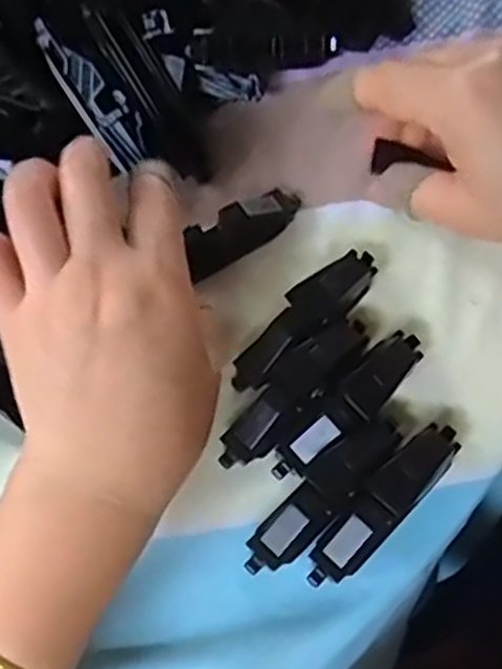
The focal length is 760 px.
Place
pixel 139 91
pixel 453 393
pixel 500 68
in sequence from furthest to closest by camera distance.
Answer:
1. pixel 139 91
2. pixel 453 393
3. pixel 500 68

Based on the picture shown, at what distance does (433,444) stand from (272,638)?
0.098 metres

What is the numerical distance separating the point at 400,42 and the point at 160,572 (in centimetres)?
28.6

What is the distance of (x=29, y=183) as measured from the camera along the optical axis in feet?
0.897

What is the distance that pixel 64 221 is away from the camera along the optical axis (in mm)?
273

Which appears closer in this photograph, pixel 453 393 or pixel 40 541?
pixel 40 541

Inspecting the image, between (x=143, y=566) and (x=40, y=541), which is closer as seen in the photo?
(x=40, y=541)

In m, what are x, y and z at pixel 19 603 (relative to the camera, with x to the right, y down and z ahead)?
(-0.071, 0.082, 0.229)

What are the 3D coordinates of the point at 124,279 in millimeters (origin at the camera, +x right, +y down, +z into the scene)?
(-42, -18, 262)

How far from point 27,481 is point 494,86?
21.4 cm

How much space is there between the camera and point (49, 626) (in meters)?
0.230

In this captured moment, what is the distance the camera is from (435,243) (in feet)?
1.149

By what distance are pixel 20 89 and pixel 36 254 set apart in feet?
0.373

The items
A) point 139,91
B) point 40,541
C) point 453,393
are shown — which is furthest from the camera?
point 139,91

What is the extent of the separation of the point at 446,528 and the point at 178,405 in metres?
0.120

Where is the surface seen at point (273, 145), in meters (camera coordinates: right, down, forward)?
(0.011, -0.090, 0.381)

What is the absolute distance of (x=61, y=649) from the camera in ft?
0.760

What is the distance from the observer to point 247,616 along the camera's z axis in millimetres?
279

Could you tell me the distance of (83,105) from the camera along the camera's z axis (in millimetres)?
353

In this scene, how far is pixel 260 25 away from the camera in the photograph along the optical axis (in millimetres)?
368

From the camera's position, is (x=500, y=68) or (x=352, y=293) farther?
(x=352, y=293)

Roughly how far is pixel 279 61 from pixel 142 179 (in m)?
0.118

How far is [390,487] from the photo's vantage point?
11.02 inches
